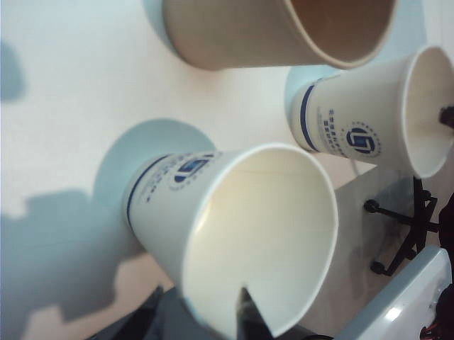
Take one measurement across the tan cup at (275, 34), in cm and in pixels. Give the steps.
Actual size: about 10.7 cm
Edges: (168, 34), (386, 34)
Size in pixels = 386 - 168 = 218 px
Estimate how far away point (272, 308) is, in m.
0.135
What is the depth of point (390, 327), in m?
0.383
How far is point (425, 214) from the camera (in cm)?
179.9
